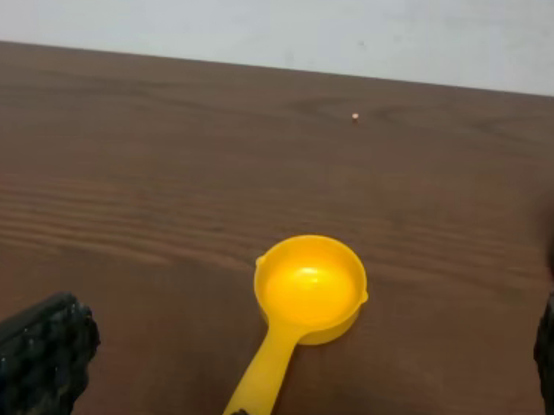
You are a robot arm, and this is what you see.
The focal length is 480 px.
hand lateral shift for the scoop @ [312, 295]:
0.2 in to the left.
gripper advance to level with the scoop @ [312, 295]:
6.1 in.
